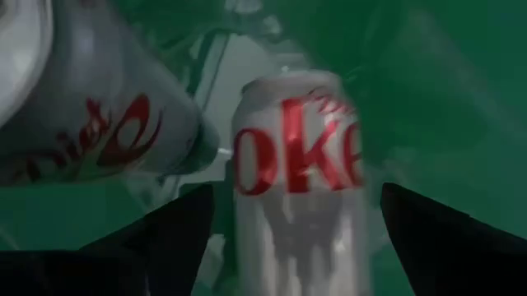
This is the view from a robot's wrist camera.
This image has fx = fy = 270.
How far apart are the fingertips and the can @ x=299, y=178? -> 0.7 centimetres
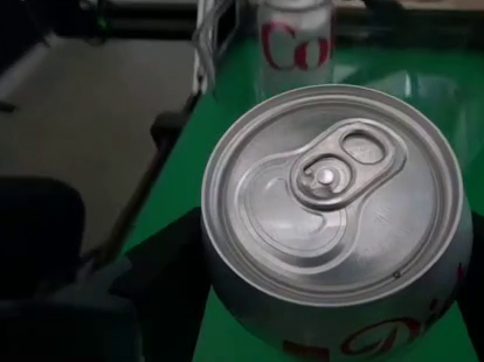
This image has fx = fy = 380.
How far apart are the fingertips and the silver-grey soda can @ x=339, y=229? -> 3.5 centimetres
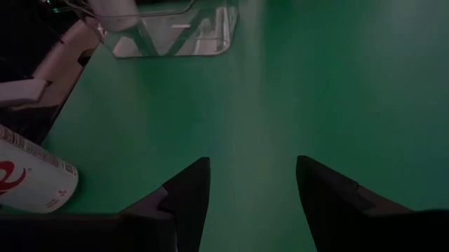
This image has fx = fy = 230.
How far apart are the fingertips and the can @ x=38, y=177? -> 24.9 centimetres
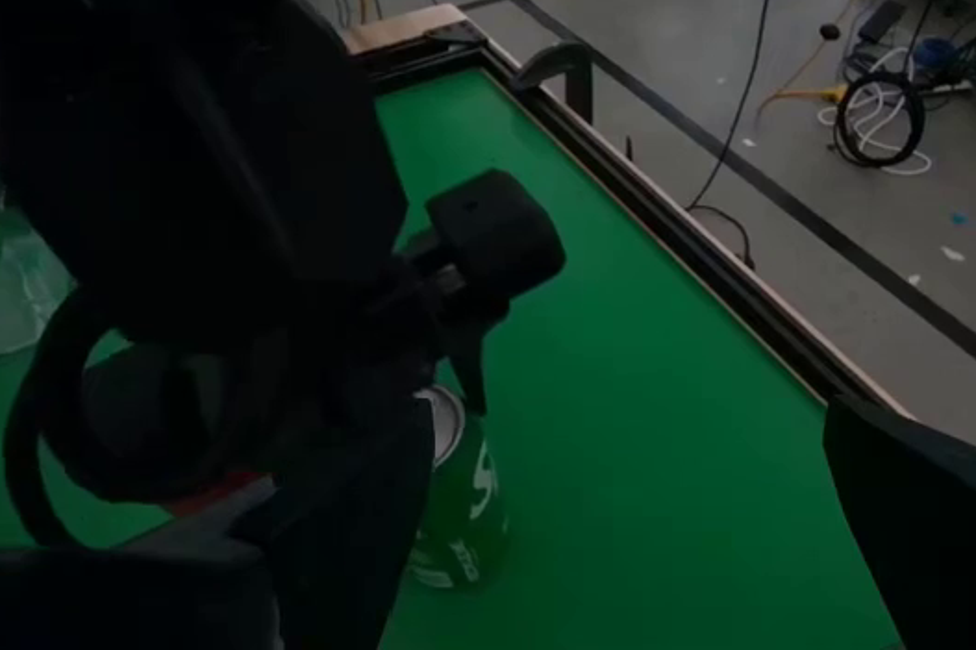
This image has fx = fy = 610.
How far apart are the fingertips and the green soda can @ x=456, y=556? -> 23.0 centimetres
